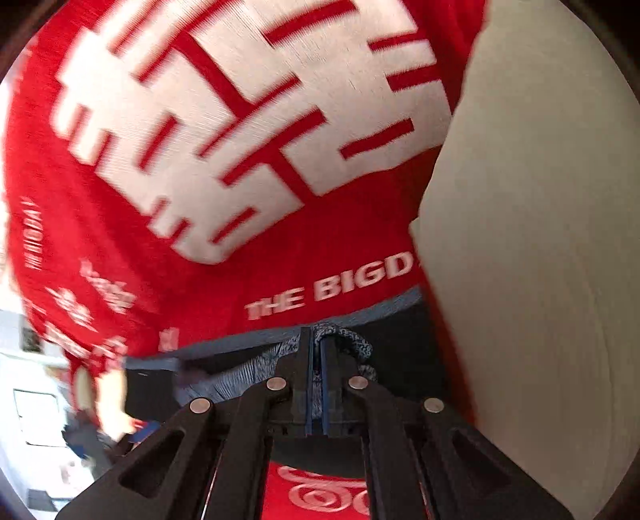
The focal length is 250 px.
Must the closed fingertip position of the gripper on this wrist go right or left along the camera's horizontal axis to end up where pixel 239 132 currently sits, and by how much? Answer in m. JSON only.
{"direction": "left", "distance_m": 0.060}

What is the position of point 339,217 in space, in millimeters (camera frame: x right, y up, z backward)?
(26, 57, -253)

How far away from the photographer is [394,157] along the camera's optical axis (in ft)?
0.628

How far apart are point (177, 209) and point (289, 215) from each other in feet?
0.388

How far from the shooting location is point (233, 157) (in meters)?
0.182

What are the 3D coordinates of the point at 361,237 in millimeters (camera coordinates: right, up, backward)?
(53, 38, -272)

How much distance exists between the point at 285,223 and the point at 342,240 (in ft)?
0.224

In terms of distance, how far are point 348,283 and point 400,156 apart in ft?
0.478

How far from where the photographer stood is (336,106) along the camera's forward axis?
15.4 centimetres

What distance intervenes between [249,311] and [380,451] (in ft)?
1.013

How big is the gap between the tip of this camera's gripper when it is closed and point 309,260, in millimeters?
180

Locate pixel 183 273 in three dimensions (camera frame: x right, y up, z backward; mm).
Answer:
(-181, -2, -307)

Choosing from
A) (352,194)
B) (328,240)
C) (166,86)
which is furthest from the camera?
(328,240)

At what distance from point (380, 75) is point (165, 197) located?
22.0cm

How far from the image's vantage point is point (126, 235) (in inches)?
9.39

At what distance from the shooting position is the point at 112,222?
0.721 feet

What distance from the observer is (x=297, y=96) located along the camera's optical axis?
14.6cm

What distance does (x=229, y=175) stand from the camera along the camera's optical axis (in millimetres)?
196

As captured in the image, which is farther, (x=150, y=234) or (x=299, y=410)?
(x=150, y=234)

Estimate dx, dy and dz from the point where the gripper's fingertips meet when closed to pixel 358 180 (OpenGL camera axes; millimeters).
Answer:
(39, 120, -84)

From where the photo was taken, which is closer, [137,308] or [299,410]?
[299,410]

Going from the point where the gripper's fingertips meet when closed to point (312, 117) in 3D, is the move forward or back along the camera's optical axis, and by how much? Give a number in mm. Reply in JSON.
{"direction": "forward", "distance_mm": 32}

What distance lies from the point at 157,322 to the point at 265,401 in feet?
1.732

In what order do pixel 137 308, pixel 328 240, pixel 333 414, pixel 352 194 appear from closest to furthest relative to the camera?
pixel 333 414 → pixel 352 194 → pixel 328 240 → pixel 137 308

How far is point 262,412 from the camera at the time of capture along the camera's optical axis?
0.066 meters

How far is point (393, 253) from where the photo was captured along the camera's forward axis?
0.254 meters

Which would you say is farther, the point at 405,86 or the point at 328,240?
the point at 328,240
